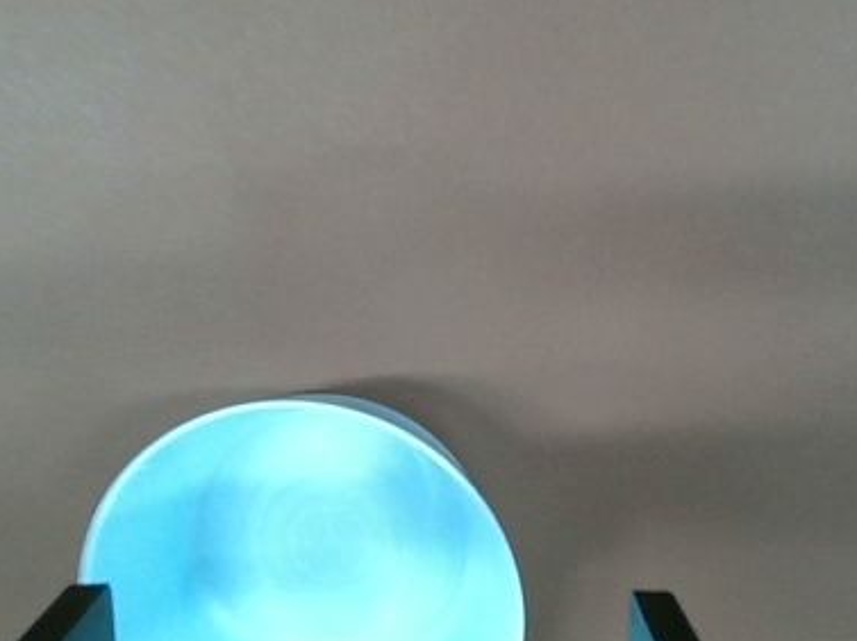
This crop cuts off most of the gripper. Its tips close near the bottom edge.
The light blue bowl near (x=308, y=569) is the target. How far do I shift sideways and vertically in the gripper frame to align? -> 2.9 centimeters to the left, 4.0 centimeters down
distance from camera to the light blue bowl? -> 27.3 centimeters
